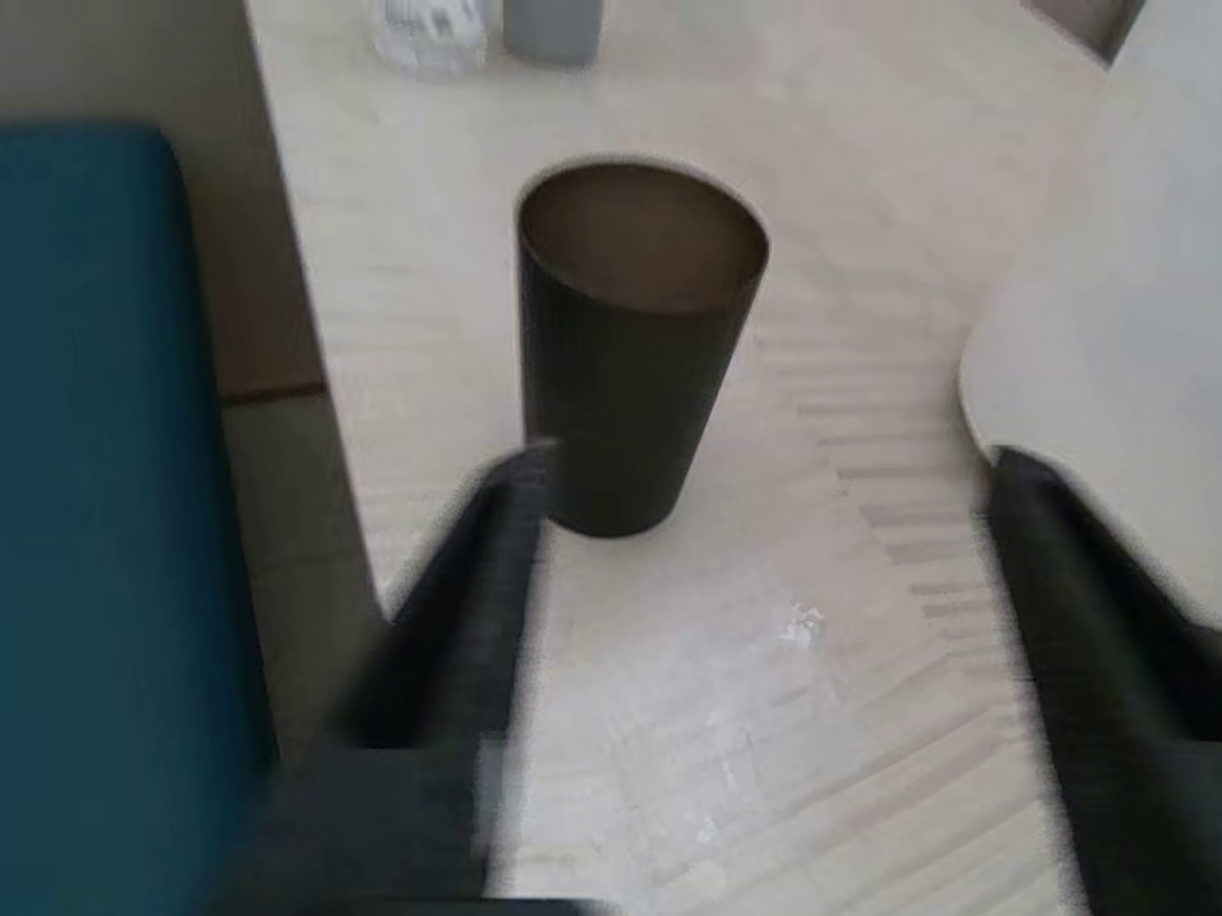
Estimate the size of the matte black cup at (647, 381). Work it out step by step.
Real size ≈ 12.7 cm
Endpoints: (640, 163), (652, 527)
Size in the image = sqrt((652 - 640)^2 + (527 - 163)^2) = 364 px
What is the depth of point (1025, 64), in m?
0.741
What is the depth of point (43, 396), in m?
0.698
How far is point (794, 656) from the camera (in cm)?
32.4
